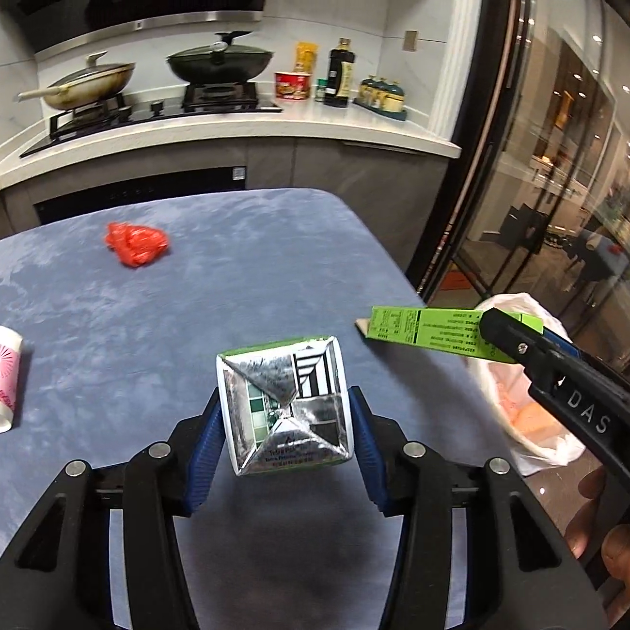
[request] Which would the camera see as farther away: the kitchen counter at (235, 126) or the green milk carton at (285, 407)?
[reply] the kitchen counter
[request] Planning a pinch grasp on the green milk carton at (285, 407): how wide is it? A rough figure will do. Say it as you would aloud.
[reply] four centimetres
[request] Straight-line distance, the kitchen counter at (235, 126) to the green milk carton at (285, 407)? A rough figure will do. Say it as you would aloud.
[reply] sixty-six centimetres
[request] The blue table at (235, 271) — depth? A rough figure will do. Say it as you would aloud.
[reply] thirty-two centimetres
[request] Tell me the distance from the viewpoint to the crumpled red bag at (137, 243). A rough figure will do. Say it as you would aloud.
[reply] twenty-nine centimetres
